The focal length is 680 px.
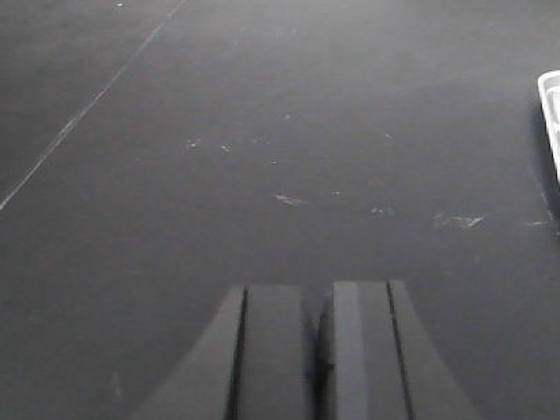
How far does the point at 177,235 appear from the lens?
0.352 metres

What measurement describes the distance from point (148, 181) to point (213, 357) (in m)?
0.304

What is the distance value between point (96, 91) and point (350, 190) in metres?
0.210

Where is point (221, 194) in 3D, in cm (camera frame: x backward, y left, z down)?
(-37.6, 3.2, -0.9)

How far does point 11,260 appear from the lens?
346 mm

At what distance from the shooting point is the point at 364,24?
53.7 centimetres

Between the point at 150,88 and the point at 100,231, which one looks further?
the point at 150,88

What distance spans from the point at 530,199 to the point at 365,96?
140 mm

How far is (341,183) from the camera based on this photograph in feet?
1.233

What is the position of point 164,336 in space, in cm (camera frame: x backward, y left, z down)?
(-30.2, 5.0, 5.5)

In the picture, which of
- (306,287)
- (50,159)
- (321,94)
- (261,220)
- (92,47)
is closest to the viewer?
(306,287)

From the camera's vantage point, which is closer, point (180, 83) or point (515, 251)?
point (515, 251)

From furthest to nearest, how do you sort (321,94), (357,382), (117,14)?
(117,14) → (321,94) → (357,382)

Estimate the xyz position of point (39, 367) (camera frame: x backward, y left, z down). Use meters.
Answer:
(-0.295, 0.100, 0.065)

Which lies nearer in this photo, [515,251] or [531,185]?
[515,251]

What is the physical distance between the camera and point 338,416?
0.084m

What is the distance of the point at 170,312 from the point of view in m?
0.313

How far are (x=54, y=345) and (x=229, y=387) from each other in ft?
0.777

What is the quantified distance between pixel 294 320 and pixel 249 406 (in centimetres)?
1.8

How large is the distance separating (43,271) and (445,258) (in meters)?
0.194

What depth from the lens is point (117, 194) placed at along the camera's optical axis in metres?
0.382

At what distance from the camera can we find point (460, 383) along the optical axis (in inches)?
10.54

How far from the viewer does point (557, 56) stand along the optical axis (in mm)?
471
